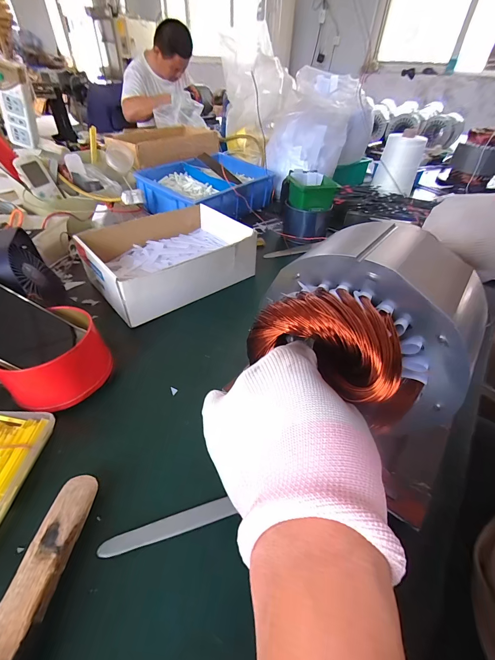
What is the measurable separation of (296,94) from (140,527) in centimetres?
103.4

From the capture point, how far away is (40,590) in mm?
187

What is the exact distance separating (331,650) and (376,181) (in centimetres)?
95.9

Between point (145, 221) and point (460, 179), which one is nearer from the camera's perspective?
point (145, 221)

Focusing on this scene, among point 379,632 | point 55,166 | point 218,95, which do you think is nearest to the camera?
point 379,632

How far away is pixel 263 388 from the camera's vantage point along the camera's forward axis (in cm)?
16.0

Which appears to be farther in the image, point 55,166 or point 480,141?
point 480,141

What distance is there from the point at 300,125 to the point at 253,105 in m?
0.18

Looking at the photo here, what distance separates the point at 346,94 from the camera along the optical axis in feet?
2.50

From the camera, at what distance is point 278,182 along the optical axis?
0.76 meters

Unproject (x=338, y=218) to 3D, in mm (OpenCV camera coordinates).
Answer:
(225, -277, 723)

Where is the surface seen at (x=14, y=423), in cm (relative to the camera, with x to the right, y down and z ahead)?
(-22.9, 9.2, 28.6)

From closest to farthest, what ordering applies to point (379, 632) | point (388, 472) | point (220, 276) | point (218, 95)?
1. point (379, 632)
2. point (388, 472)
3. point (220, 276)
4. point (218, 95)

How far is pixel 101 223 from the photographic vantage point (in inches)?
22.71

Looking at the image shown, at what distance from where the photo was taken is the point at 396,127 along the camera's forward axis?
60.05 inches

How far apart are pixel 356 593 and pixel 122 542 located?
0.645 feet

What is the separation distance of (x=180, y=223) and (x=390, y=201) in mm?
569

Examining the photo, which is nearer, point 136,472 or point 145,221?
point 136,472

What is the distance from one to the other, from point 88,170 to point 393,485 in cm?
80.1

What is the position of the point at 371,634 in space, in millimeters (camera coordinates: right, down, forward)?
(40, 99, 94)

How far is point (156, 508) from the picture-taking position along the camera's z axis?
0.24 meters

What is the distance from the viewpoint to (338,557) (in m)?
0.11

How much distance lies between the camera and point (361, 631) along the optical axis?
0.312 ft
